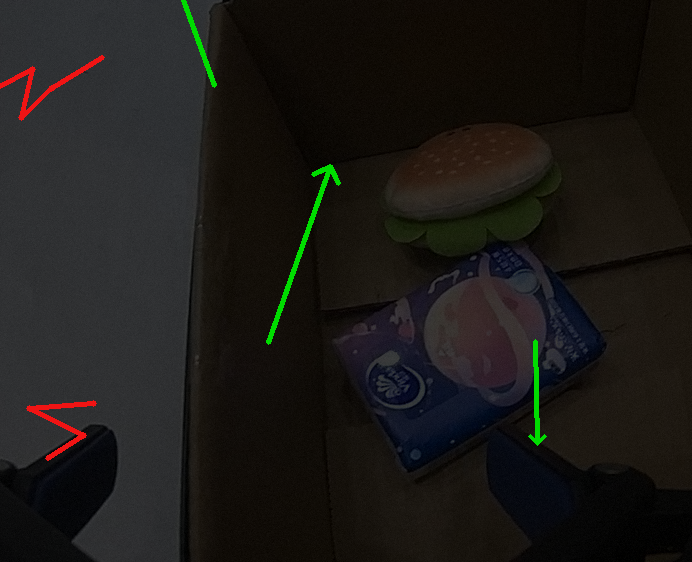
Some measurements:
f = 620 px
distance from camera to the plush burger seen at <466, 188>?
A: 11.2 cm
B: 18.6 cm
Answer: B
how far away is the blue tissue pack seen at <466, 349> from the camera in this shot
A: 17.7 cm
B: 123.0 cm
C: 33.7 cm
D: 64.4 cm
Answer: A
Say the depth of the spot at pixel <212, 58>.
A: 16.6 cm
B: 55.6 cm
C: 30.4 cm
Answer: A
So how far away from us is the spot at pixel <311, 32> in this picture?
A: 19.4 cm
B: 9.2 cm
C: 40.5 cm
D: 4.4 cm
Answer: A
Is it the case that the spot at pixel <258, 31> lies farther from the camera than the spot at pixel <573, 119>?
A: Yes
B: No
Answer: B
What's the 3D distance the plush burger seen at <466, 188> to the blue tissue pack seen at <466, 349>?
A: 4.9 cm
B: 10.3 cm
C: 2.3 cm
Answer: A
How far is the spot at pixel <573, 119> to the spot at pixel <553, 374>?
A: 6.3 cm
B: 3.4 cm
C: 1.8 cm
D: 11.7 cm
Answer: D
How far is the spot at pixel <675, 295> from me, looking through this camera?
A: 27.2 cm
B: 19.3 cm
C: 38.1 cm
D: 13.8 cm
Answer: B
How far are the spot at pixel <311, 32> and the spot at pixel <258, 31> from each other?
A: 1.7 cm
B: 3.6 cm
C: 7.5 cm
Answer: A
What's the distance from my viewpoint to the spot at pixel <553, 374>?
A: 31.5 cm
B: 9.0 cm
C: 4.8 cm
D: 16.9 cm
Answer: D
